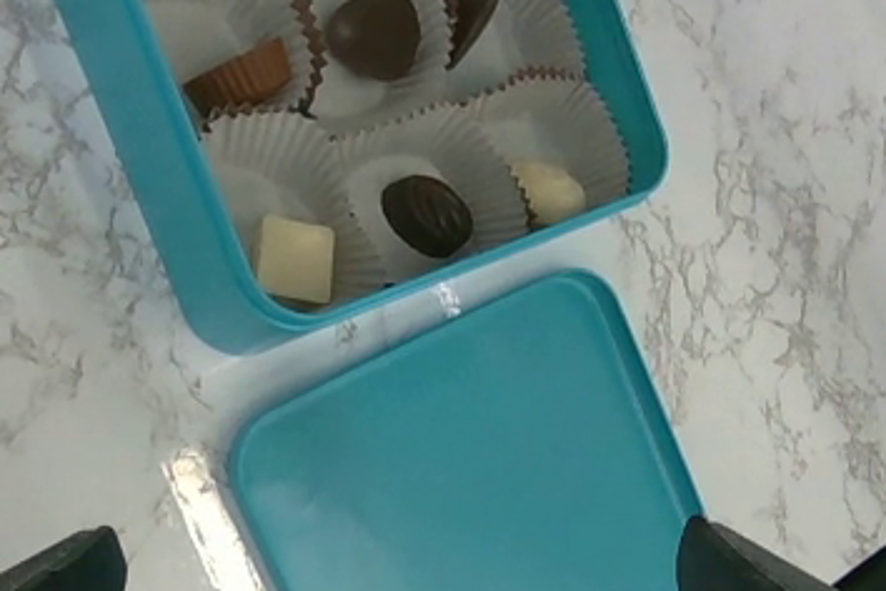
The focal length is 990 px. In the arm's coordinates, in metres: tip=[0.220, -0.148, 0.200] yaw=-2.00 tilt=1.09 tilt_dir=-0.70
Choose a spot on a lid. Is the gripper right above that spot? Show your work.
Lid: at (466, 507)
Where the gripper would land: (128, 558)
Error right in the picture ≈ 0.130 m
Error up in the picture ≈ 0.020 m
Picture right, in the arm's axes = (cos(yaw), sin(yaw)) = (cos(-2.00), sin(-2.00)) = (-0.416, -0.909)
Picture up, in the arm's axes = (-sin(yaw), cos(yaw)) = (0.909, -0.416)
Move = error right · picture right + error up · picture up = 0.130 · (-0.416, -0.909) + 0.020 · (0.909, -0.416) = (-0.036, -0.126) m
New position = tip + move = (0.220, -0.148) + (-0.036, -0.126) = (0.184, -0.274) m
Distance to move = √((-0.036)² + (-0.126)²) = 0.131 m
Lined up (within 0.02 m)? 0.131 ≥ 0.02, so no
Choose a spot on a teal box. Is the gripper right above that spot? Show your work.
Teal box: at (231, 311)
Where the gripper would land: (128, 558)
Error right in the picture ≈ 0.021 m
Error up in the picture ≈ 0.074 m
Picture right, in the arm's axes = (cos(yaw), sin(yaw)) = (cos(-2.00), sin(-2.00)) = (-0.416, -0.909)
Picture up, in the arm's axes = (-sin(yaw), cos(yaw)) = (0.909, -0.416)
Move = error right · picture right + error up · picture up = 0.021 · (-0.416, -0.909) + 0.074 · (0.909, -0.416) = (0.059, -0.050) m
New position = tip + move = (0.220, -0.148) + (0.059, -0.050) = (0.279, -0.198) m
Distance to move = √(0.059² + (-0.050)²) = 0.077 m
Lined up (within 0.02 m)? 0.077 ≥ 0.02, so no
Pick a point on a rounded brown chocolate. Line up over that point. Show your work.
Rounded brown chocolate: at (371, 31)
Where the gripper would land: (128, 558)
Error right in the picture ≈ 0.075 m
Error up in the picture ≈ 0.189 m
Picture right, in the arm's axes = (cos(yaw), sin(yaw)) = (cos(-2.00), sin(-2.00)) = (-0.416, -0.909)
Picture up, in the arm's axes = (-sin(yaw), cos(yaw)) = (0.909, -0.416)
Move = error right · picture right + error up · picture up = 0.075 · (-0.416, -0.909) + 0.189 · (0.909, -0.416) = (0.141, -0.147) m
New position = tip + move = (0.220, -0.148) + (0.141, -0.147) = (0.361, -0.295) m
Distance to move = √(0.141² + (-0.147)²) = 0.204 m
Lined up before moving (within 0.02 m)? 0.204 ≥ 0.02, so no
